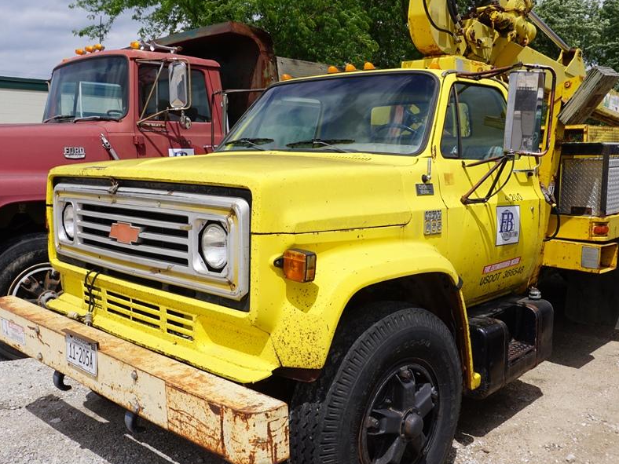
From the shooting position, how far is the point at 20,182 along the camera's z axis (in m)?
5.10

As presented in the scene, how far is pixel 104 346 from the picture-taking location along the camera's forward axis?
115 inches

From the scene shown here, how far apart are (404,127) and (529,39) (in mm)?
3239

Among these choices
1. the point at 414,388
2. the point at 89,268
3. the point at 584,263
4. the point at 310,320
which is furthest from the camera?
the point at 584,263

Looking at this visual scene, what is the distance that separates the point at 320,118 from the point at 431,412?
185 centimetres

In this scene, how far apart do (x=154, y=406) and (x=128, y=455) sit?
48.1 inches

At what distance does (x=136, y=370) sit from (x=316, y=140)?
5.50 feet

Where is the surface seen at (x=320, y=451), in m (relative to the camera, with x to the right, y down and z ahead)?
(0.05, 0.91, 2.59)

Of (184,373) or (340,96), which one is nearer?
(184,373)

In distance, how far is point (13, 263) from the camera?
4.95 m

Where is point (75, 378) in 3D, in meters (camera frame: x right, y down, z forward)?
(-1.15, 0.72, 3.12)

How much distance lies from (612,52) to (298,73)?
1832 centimetres

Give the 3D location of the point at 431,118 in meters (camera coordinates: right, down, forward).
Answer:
(0.68, -0.63, 3.36)

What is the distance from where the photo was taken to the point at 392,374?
2874mm

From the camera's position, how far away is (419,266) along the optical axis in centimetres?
287

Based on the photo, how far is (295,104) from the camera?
13.3ft

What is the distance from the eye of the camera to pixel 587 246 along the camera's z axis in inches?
168

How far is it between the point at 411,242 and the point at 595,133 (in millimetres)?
4124

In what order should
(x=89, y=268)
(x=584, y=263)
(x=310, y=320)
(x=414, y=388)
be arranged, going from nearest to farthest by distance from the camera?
(x=310, y=320) → (x=414, y=388) → (x=89, y=268) → (x=584, y=263)

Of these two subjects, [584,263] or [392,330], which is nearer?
[392,330]

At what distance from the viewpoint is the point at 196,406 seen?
243 centimetres

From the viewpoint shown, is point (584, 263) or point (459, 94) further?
point (584, 263)

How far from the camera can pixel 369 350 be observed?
269cm
